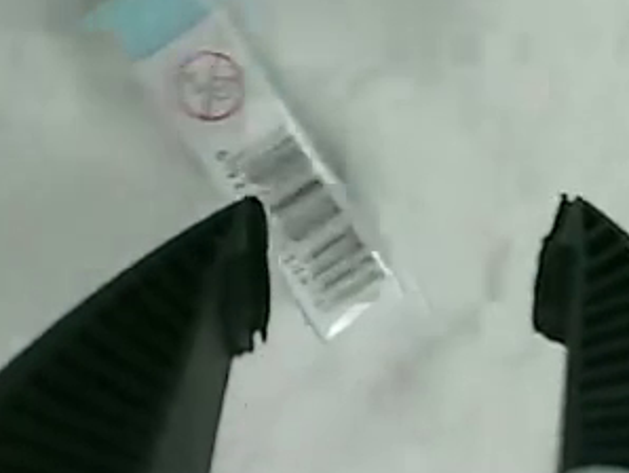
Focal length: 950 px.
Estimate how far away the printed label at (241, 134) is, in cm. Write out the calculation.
True size ≈ 5.8 cm
Edges: (177, 38), (360, 312)
Size in the image = √((360 − 177)² + (312 − 38)²) = 329 px
Distance = focal length × true size / size in the image = 950 × 5.8 / 329 = 16.7 cm
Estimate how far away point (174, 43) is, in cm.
15.5
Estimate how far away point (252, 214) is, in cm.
12.6
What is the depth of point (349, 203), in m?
0.165
